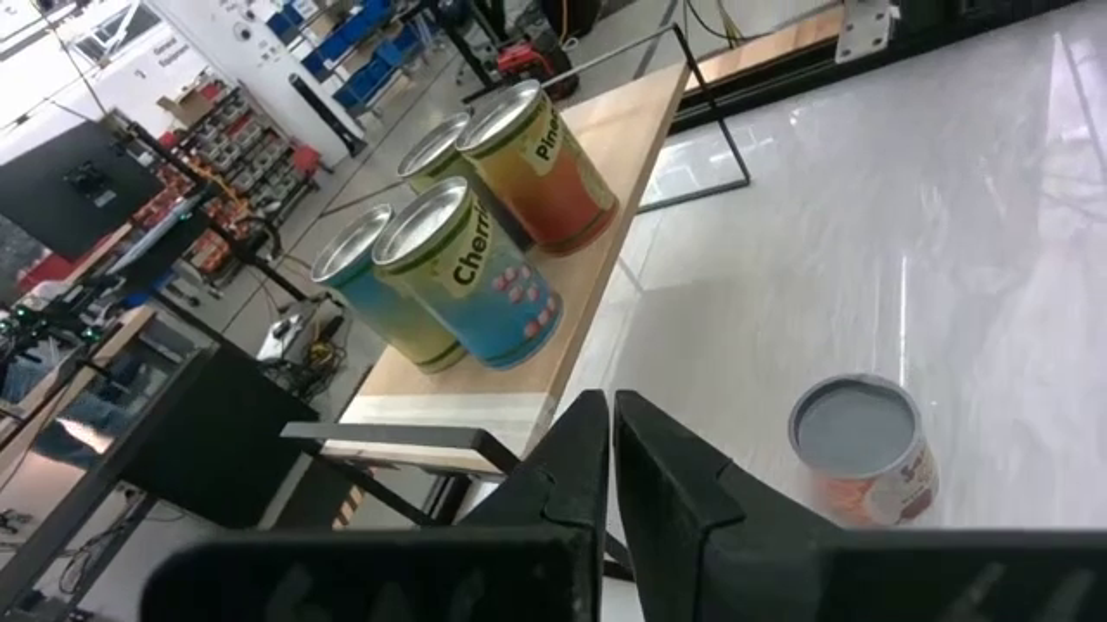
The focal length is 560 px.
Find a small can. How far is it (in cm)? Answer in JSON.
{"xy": [447, 256], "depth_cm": 28.8}
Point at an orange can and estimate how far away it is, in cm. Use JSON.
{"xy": [521, 147], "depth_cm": 33.6}
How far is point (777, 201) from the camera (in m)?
0.53
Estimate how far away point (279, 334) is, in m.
3.38
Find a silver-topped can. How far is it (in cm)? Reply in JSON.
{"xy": [386, 308], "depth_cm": 34.9}
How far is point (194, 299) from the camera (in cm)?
421.0
